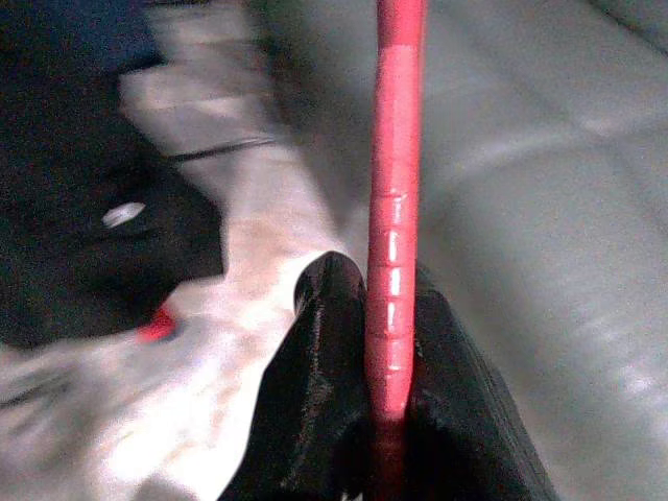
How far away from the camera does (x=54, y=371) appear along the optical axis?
0.798 metres

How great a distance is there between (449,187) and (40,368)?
32.56 inches

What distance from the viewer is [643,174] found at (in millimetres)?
493

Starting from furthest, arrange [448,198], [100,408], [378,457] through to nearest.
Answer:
1. [100,408]
2. [448,198]
3. [378,457]

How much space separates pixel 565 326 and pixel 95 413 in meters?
0.777

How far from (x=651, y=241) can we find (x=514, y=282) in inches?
6.00

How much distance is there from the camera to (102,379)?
781mm

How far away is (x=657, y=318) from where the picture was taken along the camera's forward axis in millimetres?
381

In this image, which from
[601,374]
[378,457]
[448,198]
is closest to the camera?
[378,457]

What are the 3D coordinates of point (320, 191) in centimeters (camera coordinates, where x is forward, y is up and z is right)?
(95.9, 11.7, -2.9)

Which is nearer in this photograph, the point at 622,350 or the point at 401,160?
the point at 401,160

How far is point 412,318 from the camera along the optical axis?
6.1cm

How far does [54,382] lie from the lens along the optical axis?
2.589ft

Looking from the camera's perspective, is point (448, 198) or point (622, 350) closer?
point (622, 350)

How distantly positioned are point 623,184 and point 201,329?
71.4 cm

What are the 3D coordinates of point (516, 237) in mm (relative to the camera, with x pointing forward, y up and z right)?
(435, 5, 190)

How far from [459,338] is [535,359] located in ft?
1.317

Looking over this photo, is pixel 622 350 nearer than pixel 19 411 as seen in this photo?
Yes

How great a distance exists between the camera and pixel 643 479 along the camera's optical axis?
34.2 cm

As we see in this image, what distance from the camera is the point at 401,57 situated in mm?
62

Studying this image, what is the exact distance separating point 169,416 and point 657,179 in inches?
31.90

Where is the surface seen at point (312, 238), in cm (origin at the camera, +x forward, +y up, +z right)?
(89.3, 0.9, -4.4)

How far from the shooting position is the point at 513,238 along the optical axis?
0.435 meters
